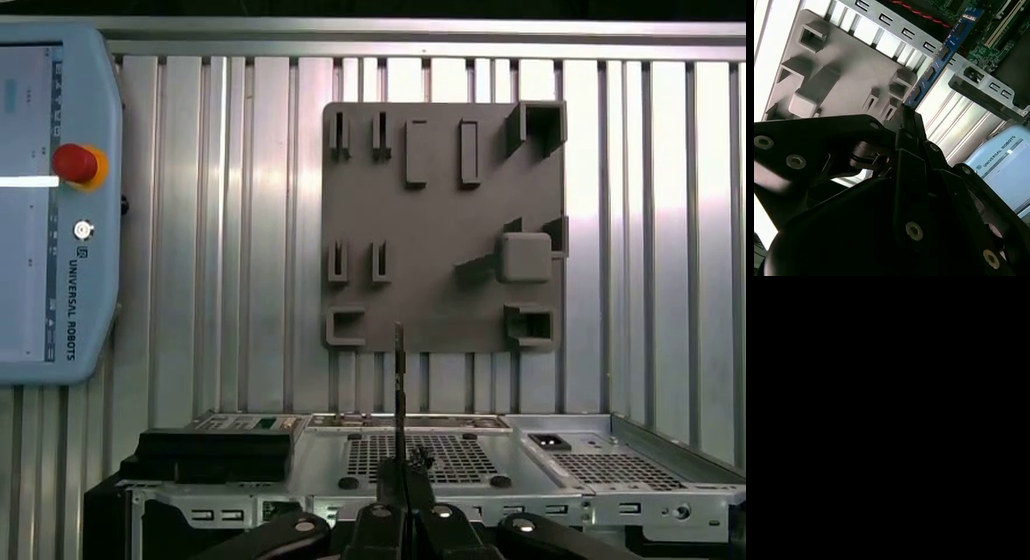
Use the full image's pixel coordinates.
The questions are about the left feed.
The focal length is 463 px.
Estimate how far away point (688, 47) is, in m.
0.41
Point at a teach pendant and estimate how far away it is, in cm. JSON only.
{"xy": [52, 210], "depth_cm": 36.5}
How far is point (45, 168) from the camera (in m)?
0.37
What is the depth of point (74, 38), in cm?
36.7
